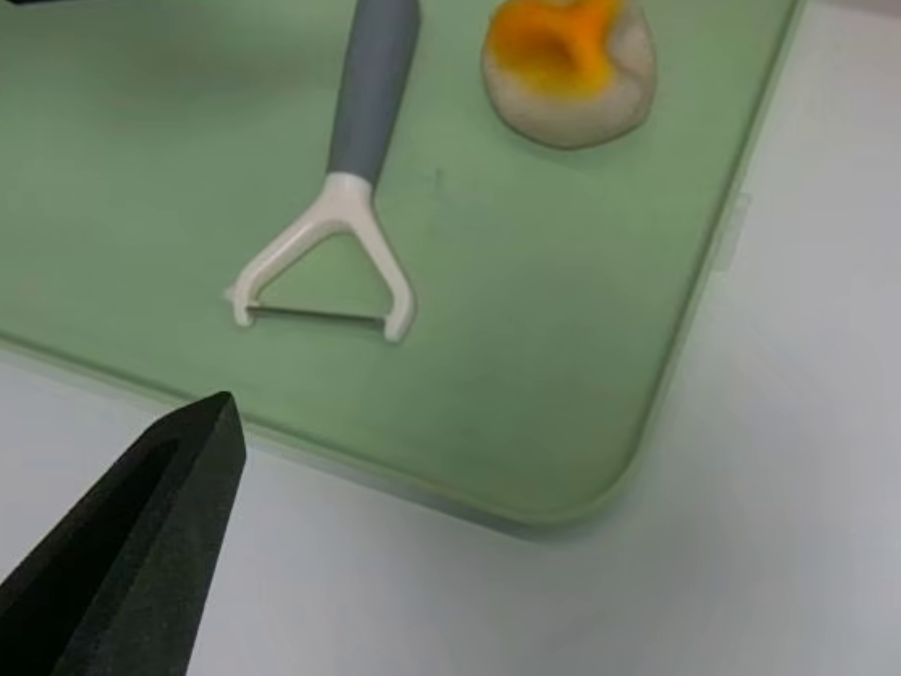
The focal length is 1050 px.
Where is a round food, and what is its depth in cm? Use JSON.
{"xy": [565, 46], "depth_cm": 34.3}
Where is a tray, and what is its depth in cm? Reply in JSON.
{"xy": [47, 159], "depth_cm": 41.6}
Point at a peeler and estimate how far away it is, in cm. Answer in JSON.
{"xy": [385, 8], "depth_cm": 38.6}
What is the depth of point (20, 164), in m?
0.417
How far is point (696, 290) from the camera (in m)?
0.353
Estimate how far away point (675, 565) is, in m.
0.334
